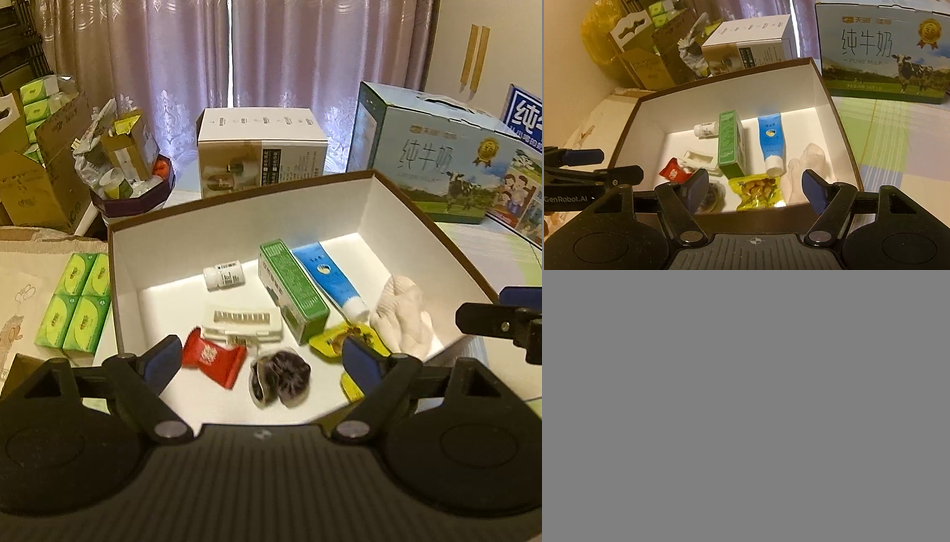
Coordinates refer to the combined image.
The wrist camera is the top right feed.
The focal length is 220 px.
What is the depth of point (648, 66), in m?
1.069
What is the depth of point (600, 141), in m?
1.040
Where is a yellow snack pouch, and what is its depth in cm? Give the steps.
Pixel: (757, 191)
Endpoints: (736, 194), (780, 188)
Span in pixels = sqrt((780 - 736)^2 + (194 - 188)^2) = 44 px
Actual span ≈ 6.6 cm
Depth = focal length * actual span / span in pixels = 220 * 6.6 / 44 = 33.0 cm
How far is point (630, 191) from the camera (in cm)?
7.9
